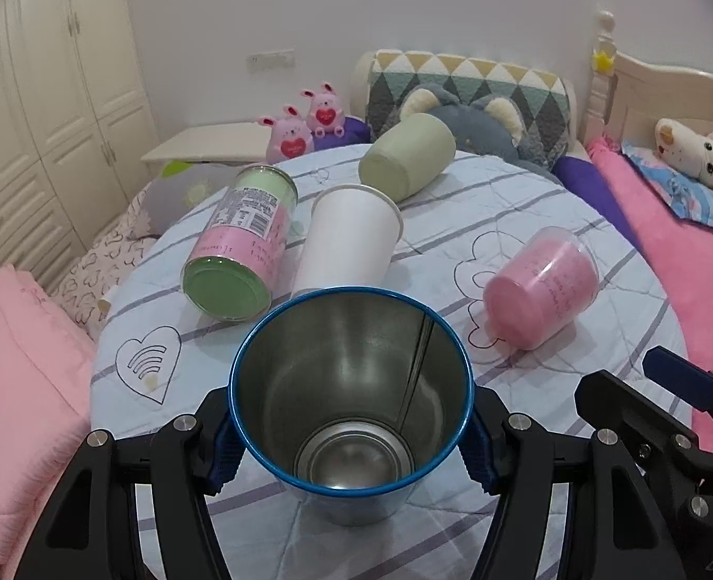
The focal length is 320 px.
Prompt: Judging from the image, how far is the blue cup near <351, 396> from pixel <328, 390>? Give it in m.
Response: approximately 0.010 m

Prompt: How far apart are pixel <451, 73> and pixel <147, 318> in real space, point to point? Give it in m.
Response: approximately 1.033 m

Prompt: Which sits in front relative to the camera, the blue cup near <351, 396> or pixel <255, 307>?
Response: the blue cup near <351, 396>

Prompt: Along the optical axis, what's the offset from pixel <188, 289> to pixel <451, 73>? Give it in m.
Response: approximately 0.612 m

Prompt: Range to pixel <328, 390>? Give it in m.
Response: approximately 0.127 m

